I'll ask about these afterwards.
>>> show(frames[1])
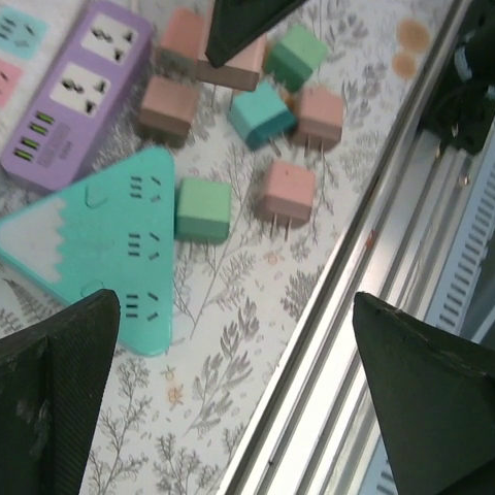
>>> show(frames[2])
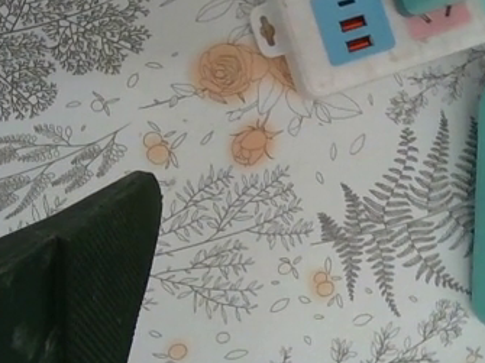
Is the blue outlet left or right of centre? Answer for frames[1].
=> left
